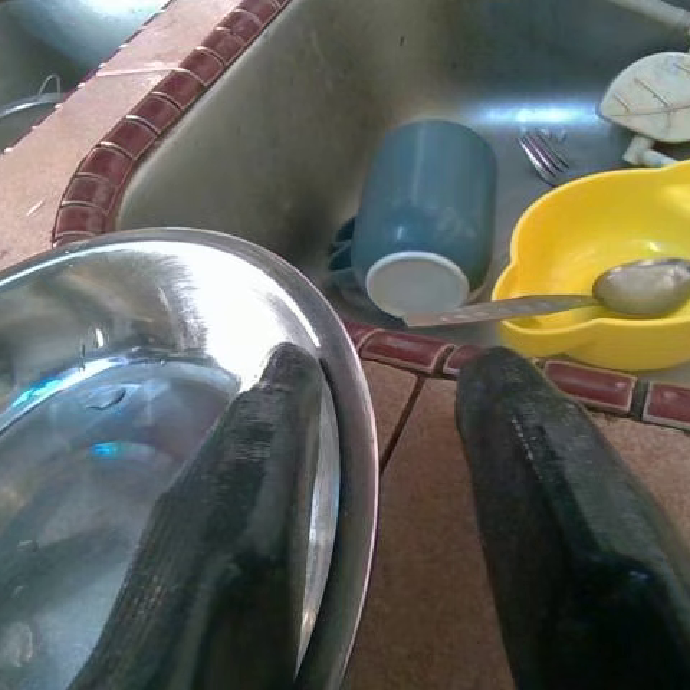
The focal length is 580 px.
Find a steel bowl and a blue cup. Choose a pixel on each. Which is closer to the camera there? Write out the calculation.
Steel bowl: pixel (38, 403), depth ≈ 16.7 cm
Blue cup: pixel (423, 223), depth ≈ 30.6 cm
Depths: 16.7 < 30.6
Answer: steel bowl
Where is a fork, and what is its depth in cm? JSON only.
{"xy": [538, 144], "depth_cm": 40.2}
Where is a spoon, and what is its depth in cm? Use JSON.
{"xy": [647, 288], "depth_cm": 28.2}
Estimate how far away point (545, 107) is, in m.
0.404
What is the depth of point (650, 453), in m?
0.106
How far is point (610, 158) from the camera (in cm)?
37.8
